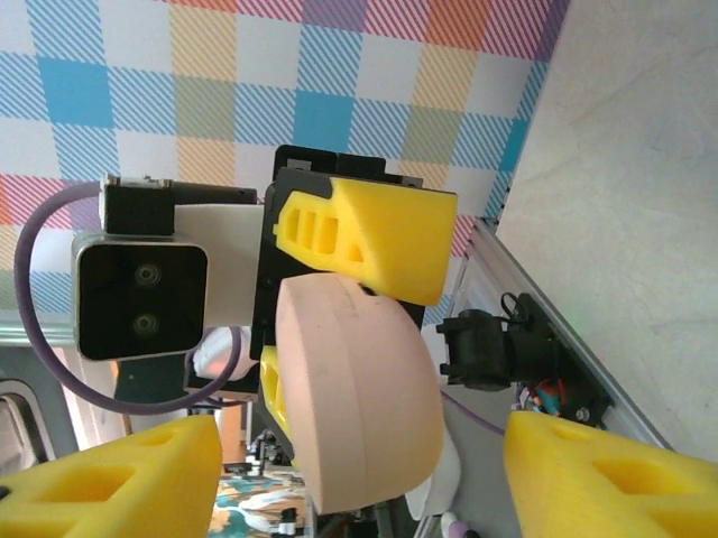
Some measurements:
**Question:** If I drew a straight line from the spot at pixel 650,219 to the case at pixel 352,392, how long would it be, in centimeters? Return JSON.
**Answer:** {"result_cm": 44.4}

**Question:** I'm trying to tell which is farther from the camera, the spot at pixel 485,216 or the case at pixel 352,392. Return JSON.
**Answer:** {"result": "spot at pixel 485,216"}

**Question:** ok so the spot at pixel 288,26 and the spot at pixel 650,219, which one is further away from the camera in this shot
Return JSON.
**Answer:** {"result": "spot at pixel 288,26"}

